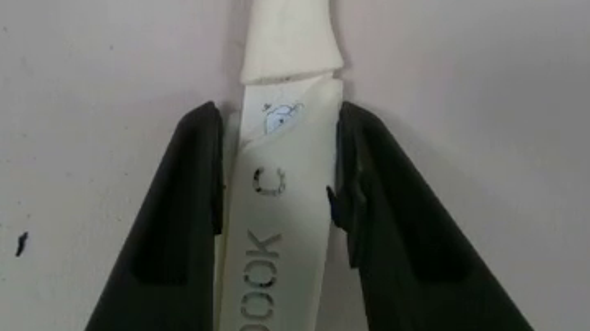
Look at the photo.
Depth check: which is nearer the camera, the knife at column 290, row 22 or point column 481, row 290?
Point column 481, row 290.
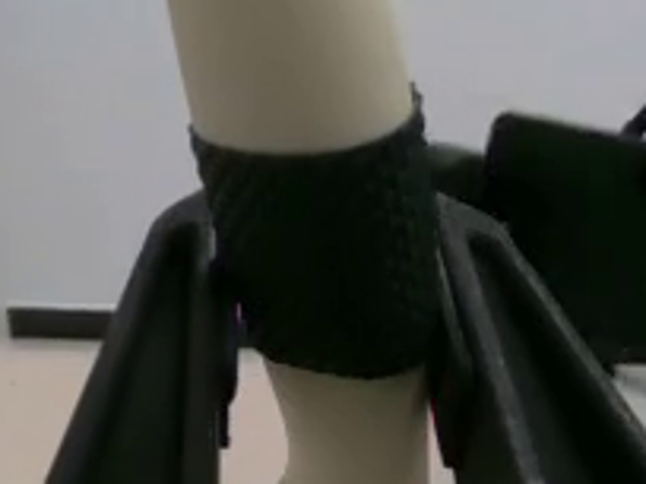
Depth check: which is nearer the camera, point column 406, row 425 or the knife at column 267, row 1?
The knife at column 267, row 1.
